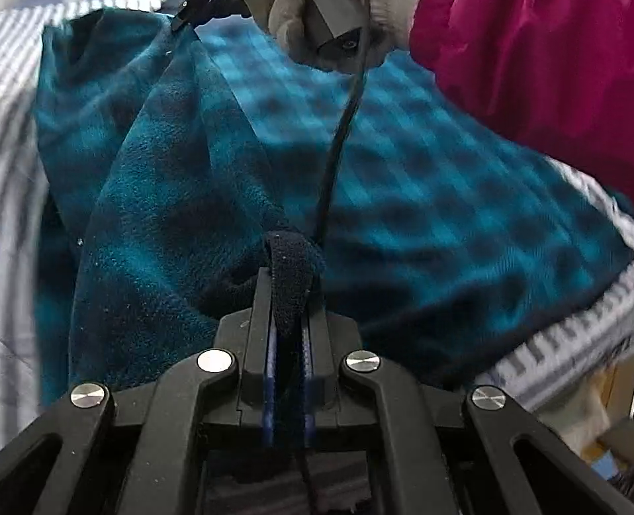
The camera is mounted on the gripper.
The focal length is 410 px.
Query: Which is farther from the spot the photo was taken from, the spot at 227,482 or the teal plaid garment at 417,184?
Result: The teal plaid garment at 417,184 sits farther back.
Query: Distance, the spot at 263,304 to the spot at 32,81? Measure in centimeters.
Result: Approximately 43.1 centimetres.
